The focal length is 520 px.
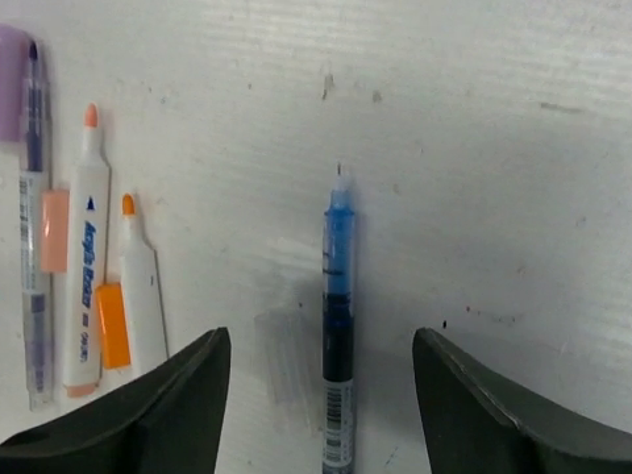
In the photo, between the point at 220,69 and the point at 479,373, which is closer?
the point at 479,373

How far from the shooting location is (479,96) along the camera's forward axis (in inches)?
5.39

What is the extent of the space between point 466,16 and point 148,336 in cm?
14.8

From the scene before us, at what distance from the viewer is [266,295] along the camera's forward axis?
0.172m

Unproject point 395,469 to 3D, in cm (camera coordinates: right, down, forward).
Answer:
(2.6, 7.6, 16.5)

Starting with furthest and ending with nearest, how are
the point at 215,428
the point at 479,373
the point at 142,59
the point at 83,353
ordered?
the point at 83,353, the point at 142,59, the point at 215,428, the point at 479,373

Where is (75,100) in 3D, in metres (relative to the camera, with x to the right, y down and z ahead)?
(-0.086, -0.049, 0.188)

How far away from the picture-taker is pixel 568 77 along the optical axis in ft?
0.421

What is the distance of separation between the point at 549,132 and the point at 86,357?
17.9 cm

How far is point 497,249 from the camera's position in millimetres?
141

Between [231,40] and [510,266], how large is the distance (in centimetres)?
10.7

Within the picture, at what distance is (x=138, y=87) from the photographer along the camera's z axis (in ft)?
0.580

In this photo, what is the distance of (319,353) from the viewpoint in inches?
6.60

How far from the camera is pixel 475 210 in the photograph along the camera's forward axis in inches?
5.59

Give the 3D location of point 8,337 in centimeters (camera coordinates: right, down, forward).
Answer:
(-13.4, 4.4, 22.5)

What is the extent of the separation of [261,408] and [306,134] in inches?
3.75

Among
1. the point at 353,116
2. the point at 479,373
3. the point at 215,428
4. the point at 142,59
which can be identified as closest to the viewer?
the point at 479,373

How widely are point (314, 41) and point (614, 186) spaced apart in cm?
9.0

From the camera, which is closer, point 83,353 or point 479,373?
point 479,373

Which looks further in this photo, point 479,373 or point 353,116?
point 353,116

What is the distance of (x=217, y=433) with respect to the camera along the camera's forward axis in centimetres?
13.1

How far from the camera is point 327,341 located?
0.157m

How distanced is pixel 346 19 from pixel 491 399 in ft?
0.357
